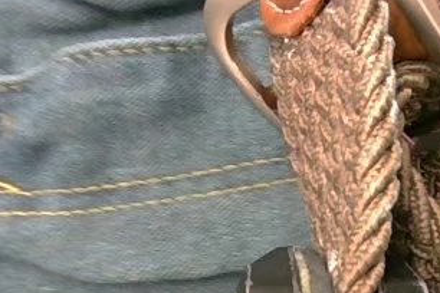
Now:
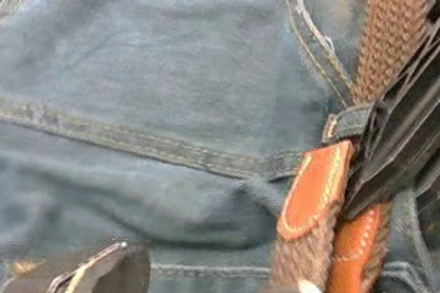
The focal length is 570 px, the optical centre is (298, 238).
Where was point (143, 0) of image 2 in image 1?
out of view
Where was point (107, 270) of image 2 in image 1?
on the gripper
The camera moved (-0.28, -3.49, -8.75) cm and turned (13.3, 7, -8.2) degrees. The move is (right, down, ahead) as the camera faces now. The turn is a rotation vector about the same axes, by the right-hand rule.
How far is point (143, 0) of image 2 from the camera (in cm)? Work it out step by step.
In image 1: out of view, so can't triangulate
Estimated depth ≈ 28.7 cm
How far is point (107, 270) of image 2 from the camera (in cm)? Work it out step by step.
In image 1: it moves with the camera, so can't triangulate
Estimated depth ≈ 8.1 cm
